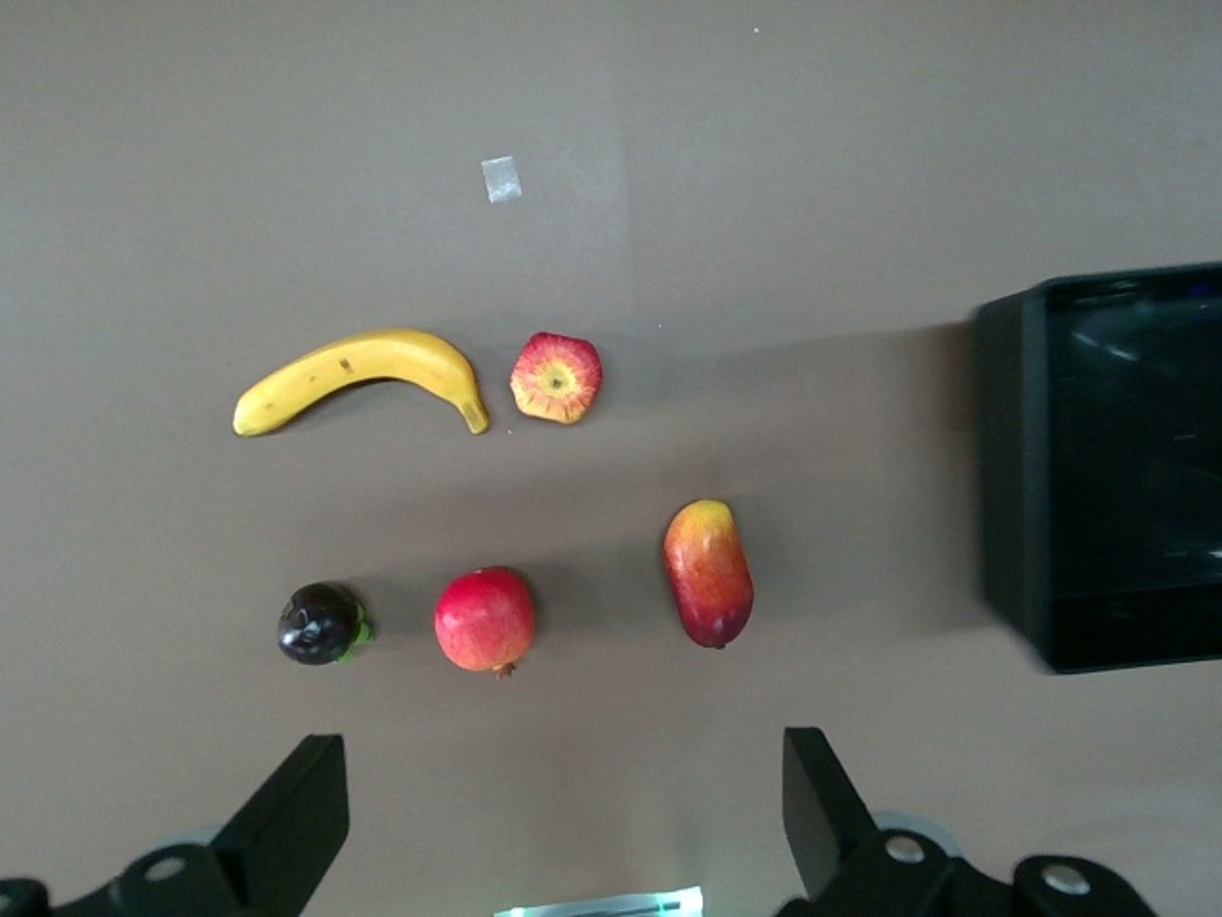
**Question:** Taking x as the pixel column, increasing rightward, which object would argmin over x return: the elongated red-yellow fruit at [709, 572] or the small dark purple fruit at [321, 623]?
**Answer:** The small dark purple fruit.

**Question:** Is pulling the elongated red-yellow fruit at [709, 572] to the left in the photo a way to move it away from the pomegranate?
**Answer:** No.

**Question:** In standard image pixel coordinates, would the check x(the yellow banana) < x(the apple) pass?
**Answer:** Yes.

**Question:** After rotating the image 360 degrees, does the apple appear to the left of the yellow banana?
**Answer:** No.

